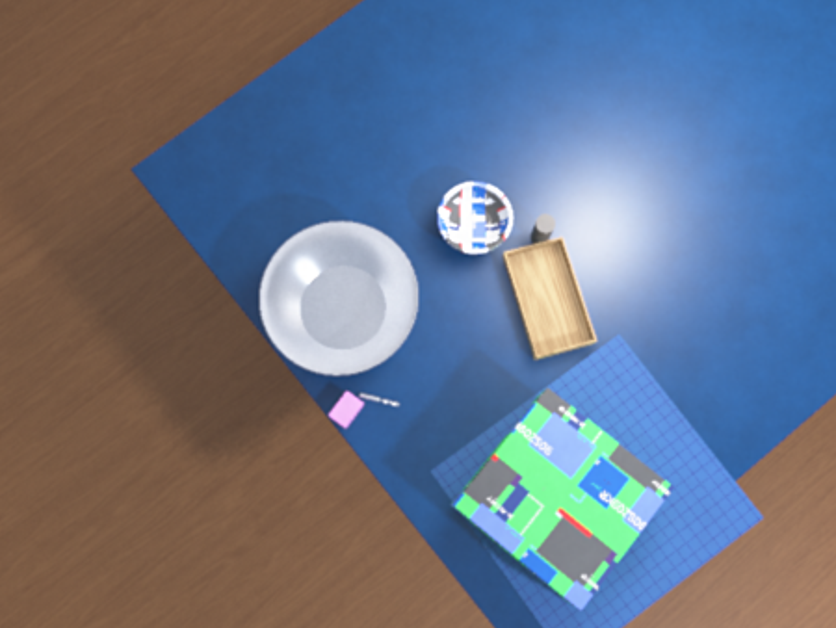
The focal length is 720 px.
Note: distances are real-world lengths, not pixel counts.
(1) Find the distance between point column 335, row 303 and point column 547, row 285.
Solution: 13 inches
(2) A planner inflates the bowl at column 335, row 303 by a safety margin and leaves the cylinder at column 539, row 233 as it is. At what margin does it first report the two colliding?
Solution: 8 inches
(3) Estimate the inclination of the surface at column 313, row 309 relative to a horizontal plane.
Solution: 0°
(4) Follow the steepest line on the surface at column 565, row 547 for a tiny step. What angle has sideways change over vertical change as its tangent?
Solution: 90°
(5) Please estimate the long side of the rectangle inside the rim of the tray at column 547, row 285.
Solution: 7 inches
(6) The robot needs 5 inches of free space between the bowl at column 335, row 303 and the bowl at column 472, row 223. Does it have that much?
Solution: no
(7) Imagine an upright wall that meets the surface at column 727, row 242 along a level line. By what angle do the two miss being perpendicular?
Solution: 0°
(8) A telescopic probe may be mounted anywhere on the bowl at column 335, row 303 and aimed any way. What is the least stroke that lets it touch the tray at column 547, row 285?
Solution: 6 inches
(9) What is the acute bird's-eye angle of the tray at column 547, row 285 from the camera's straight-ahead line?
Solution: 16°
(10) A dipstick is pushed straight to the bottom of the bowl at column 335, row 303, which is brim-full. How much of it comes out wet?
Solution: 2 inches
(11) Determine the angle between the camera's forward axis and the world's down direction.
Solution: 15°
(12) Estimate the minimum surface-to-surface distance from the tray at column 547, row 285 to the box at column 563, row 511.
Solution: 2 inches
